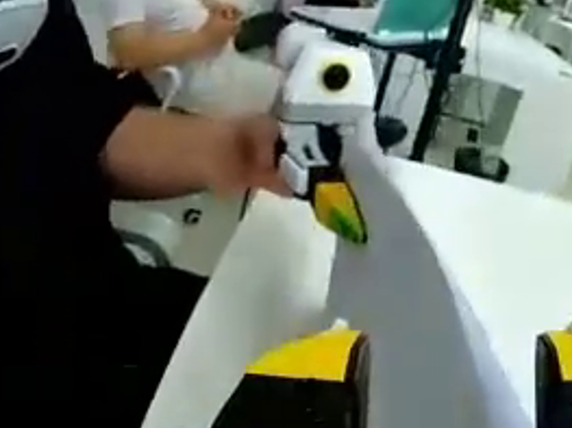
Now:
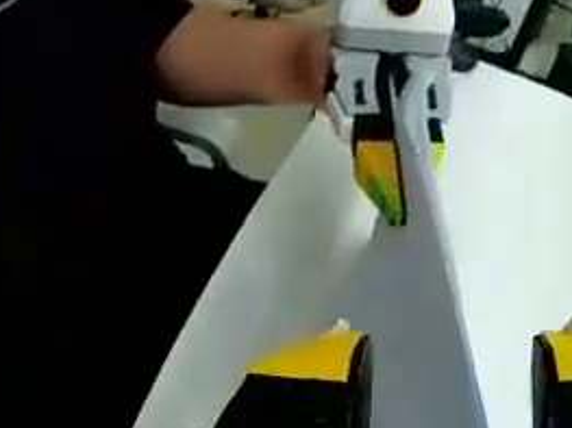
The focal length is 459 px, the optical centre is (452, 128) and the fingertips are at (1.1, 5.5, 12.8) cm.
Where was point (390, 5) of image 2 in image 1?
[325, 82]
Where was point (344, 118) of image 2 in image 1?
[300, 171]
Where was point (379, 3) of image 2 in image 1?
[316, 80]
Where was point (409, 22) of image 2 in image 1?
[342, 96]
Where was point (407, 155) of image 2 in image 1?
[361, 193]
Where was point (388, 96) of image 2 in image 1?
[332, 154]
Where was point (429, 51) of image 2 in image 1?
[359, 121]
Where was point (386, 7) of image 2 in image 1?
[322, 84]
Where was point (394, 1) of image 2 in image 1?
[329, 78]
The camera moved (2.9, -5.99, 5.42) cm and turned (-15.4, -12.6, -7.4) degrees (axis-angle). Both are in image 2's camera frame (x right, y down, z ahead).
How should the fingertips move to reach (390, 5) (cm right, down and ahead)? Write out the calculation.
Match in image 1: (325, 82)
Lens distortion: small
Corrected for the turn = (325, 82) rotated by (15.4, 12.6, 7.4) degrees = (440, -56)
Parallax in y = -56 - 5 = -61 px
Pixels from centre = -56 - 128 = -184 px
Depth = (focal length * move down - pixels from centre * move ahead) / parallax = (459 * (-5.99) - (-184) * 5.42) / (-61) = (-2749.41 - (-997.28)) / (-61) = -1752.13 / (-61) = 28.7 cm
Right of the camera ~ -4.0 cm
Down from the camera ~ -8.0 cm
From the fingertips = (right, down, depth) - fingertips = (-4.0, -8.0, 28.7) - (1.1, 5.5, 12.8) = (-5.1, -13.5, 15.9) cm
Between the fingers? no
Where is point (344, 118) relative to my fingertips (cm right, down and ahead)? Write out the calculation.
Match in image 1: (300, 171)
Lens distortion: small
Corrected for the turn = (300, 171) rotated by (15.4, 12.6, 7.4) degrees = (409, 34)
Parallax in y = 34 - 118 = -84 px
Pixels from centre = 34 - 128 = -94 px
Depth = (focal length * move down - pixels from centre * move ahead) / parallax = (459 * (-5.99) - (-94) * 5.42) / (-84) = (-2749.41 - (-509.48)) / (-84) = -2239.93 / (-84) = 26.7 cm
Right of the camera = (x - centre x) * depth / focal length = (344 - 452) * 26.7 / 459 = -6.3 cm
Down from the camera = (y - centre y) * depth / focal length = (118 - 128) * 26.7 / 459 = -0.6 cm
From the fingertips = (right, down, depth) - fingertips = (-6.3, -0.6, 26.7) - (1.1, 5.5, 12.8) = (-7.4, -6.1, 13.9) cm
Between the fingers? no
